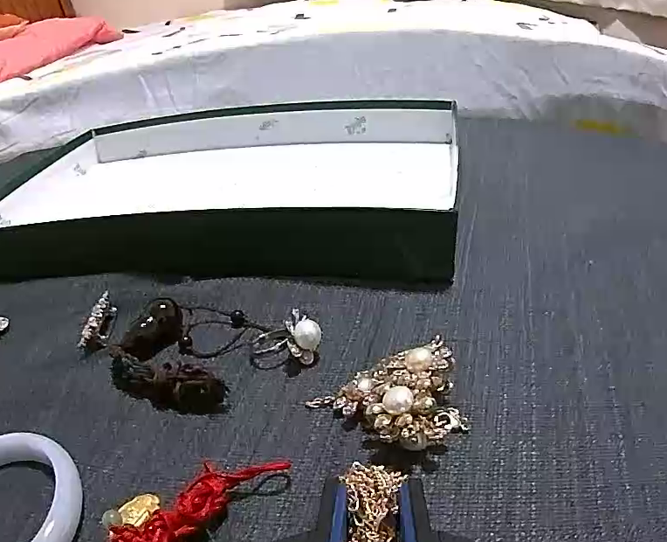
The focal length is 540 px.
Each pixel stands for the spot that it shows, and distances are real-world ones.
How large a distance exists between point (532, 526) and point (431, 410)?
4.7cm

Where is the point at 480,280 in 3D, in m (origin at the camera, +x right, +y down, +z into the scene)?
(0.068, 0.003, 0.244)

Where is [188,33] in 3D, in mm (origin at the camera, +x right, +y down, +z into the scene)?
(-344, -567, 1154)

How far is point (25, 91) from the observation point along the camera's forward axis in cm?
74.1

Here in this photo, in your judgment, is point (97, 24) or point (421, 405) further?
point (97, 24)

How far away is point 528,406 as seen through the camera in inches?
6.79

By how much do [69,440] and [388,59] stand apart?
55.1 cm

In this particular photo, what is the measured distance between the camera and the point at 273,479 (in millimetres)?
156

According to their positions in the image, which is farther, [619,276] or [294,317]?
[619,276]

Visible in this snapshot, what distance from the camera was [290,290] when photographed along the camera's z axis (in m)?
0.243

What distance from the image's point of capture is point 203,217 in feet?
0.808

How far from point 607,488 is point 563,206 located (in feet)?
0.717

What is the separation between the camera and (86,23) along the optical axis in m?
1.567

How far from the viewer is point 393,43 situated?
59.6 cm

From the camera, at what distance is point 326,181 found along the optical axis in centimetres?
35.9

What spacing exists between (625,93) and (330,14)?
81.3 cm

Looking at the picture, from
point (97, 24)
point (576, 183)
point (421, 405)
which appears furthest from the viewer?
point (97, 24)

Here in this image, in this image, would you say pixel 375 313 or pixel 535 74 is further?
pixel 535 74

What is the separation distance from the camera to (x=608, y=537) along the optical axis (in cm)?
12.4

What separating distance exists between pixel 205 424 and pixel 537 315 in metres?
0.142

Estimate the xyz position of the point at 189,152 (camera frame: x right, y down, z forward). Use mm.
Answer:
(-127, -107, 459)

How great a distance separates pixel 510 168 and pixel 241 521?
326 mm

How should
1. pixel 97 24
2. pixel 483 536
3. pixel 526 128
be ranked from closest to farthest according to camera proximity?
pixel 483 536 < pixel 526 128 < pixel 97 24
